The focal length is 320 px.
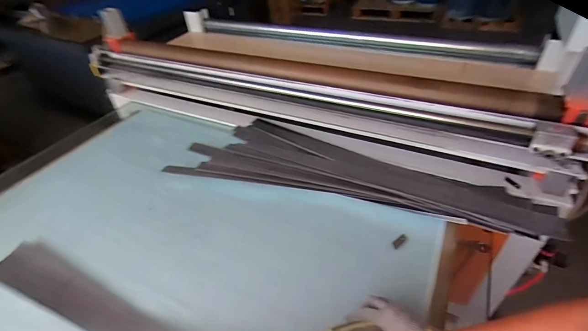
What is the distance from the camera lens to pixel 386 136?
0.914 m

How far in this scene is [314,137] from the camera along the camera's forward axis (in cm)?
104.8

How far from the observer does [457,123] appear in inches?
31.36

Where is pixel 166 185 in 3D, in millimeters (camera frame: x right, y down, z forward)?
(-362, 58, 894)

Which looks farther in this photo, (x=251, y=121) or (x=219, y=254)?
(x=251, y=121)

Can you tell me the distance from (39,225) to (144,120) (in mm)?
502

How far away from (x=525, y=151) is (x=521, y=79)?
0.608 meters

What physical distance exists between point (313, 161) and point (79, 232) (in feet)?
2.150

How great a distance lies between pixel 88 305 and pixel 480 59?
1.527 metres

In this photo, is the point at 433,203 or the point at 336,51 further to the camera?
the point at 336,51

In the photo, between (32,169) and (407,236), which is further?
(32,169)

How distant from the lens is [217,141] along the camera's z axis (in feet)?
3.499

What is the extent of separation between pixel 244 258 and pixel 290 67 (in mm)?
624

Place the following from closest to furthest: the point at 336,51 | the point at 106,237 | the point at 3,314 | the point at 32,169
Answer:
the point at 3,314 → the point at 106,237 → the point at 32,169 → the point at 336,51

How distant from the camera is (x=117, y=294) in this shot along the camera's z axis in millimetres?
662

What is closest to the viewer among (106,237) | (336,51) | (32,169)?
(106,237)

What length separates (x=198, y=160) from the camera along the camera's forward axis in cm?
97.6

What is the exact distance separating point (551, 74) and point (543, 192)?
58.8cm

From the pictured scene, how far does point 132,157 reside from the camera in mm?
1033

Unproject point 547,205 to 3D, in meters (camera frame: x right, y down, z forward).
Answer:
(0.626, 0.100, 0.778)

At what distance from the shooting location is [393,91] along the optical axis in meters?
0.880

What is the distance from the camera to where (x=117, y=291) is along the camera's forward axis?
0.668 m

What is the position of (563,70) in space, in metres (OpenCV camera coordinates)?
(0.955, -0.338, 1.118)
